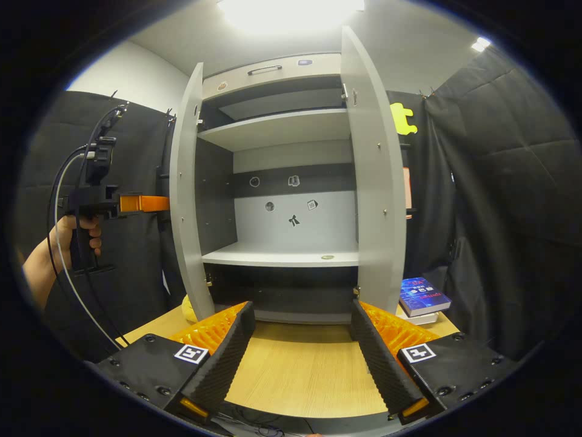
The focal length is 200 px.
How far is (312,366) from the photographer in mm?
371

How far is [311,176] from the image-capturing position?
2.187 feet

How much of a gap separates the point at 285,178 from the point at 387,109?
1.729 ft

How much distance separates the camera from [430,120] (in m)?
0.673

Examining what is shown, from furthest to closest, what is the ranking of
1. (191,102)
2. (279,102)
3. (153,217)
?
(153,217) → (279,102) → (191,102)

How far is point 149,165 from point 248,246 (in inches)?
26.56

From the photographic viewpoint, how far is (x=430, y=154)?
2.311ft

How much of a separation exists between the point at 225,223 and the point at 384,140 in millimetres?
587

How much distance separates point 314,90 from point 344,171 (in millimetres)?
329

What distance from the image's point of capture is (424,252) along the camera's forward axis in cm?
74.4

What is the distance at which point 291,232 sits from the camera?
2.323 ft

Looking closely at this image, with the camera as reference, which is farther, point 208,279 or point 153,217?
point 153,217

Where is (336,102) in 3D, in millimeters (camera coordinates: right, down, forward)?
(149, -458, 551)

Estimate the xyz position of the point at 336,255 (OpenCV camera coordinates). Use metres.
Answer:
(0.121, 0.113, 0.496)

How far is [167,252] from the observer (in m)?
0.889

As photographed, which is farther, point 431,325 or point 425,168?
point 425,168

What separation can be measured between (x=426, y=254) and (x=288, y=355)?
2.523 feet

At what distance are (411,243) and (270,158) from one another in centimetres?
75.2

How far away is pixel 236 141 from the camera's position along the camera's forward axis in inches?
22.25

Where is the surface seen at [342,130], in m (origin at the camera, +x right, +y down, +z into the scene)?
(0.151, -0.304, 0.520)

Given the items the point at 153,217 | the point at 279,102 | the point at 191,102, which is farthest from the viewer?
the point at 153,217

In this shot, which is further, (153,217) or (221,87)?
(153,217)

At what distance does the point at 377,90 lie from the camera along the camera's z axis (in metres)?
0.175
